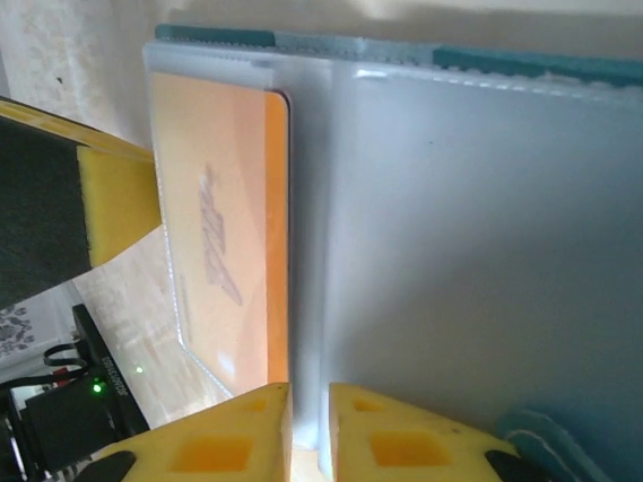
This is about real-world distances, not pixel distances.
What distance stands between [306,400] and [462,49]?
0.262 ft

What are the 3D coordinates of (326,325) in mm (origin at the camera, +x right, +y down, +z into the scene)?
(1, 17, 92)

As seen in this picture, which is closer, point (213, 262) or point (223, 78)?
point (223, 78)

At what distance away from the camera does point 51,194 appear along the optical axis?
0.379 feet

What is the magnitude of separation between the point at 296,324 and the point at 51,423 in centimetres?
32.7

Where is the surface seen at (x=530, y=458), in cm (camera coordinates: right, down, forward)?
(3.1, 3.3, 6.7)

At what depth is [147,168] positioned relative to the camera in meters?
0.135

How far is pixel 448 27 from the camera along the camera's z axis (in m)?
0.066

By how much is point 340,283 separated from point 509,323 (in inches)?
1.24

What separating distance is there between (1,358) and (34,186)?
0.653 m

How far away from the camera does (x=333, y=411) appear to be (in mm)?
78

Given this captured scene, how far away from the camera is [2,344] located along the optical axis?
2.011 ft

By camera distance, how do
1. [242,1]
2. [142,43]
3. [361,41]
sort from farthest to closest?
[142,43] → [242,1] → [361,41]

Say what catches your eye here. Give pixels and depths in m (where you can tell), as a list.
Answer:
- clear sleeves [488,243]
- orange credit card [229,219]: 0.101 m

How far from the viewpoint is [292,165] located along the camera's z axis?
8.4 centimetres

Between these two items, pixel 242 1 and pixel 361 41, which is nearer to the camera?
pixel 361 41

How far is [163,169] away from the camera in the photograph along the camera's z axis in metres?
0.120

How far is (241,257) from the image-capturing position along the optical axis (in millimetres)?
101
